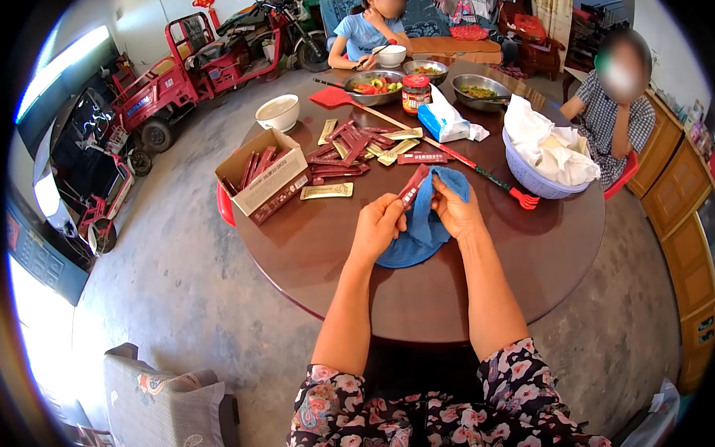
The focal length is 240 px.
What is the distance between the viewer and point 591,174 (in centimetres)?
30.1

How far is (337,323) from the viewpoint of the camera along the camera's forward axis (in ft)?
1.036

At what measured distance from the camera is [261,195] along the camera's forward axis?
45.1 centimetres

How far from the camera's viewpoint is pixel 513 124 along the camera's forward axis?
1.342 ft

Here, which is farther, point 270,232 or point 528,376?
point 270,232

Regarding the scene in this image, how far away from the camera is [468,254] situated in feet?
1.093

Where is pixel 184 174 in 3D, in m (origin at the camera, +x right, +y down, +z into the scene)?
(-1.579, -0.439, 1.737)

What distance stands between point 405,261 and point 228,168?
1.362ft

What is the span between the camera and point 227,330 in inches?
39.57

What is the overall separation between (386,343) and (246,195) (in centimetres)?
40.1

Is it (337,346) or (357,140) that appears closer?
(337,346)

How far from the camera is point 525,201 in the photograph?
407 millimetres

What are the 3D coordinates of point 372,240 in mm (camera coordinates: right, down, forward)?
(22, 25, 345)

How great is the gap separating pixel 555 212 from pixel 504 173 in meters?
0.170

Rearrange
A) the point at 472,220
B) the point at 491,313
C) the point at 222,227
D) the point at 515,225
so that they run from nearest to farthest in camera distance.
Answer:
the point at 491,313, the point at 472,220, the point at 515,225, the point at 222,227

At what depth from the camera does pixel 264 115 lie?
631mm

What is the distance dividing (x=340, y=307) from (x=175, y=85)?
2.507 meters

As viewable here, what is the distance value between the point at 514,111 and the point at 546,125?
83 mm

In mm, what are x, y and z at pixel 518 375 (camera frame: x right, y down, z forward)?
(202, 193, 208)

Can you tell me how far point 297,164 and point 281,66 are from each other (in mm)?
2533

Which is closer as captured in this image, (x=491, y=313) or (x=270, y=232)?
(x=491, y=313)

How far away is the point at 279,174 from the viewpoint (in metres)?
0.456

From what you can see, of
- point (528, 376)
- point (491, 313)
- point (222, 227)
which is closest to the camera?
point (528, 376)
